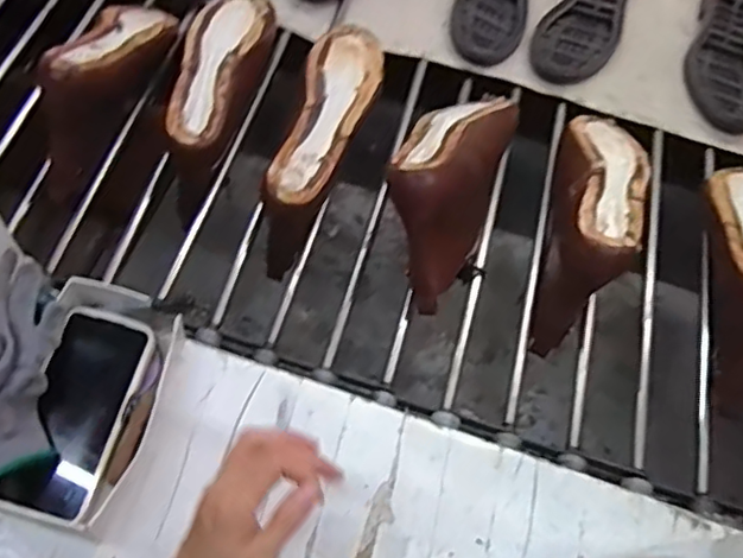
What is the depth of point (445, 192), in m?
0.639
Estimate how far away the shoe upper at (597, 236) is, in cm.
69.3
